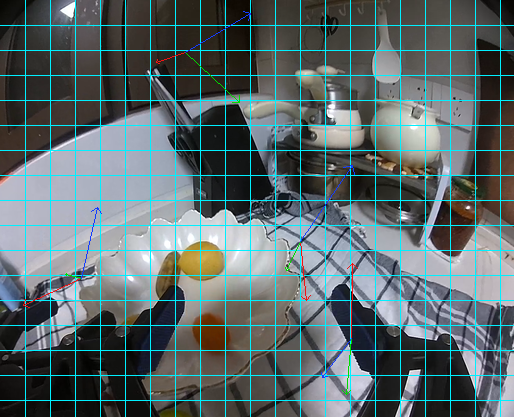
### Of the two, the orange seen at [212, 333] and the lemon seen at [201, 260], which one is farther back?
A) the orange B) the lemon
B

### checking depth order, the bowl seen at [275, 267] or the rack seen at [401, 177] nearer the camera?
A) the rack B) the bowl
B

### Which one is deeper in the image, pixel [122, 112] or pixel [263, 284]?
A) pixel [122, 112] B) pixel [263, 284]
A

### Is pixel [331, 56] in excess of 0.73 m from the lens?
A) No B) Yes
A

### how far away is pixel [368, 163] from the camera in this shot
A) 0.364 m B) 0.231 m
A

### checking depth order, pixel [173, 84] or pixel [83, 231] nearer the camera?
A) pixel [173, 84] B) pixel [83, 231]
A

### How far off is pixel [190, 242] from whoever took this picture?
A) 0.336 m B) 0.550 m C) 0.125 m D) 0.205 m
A

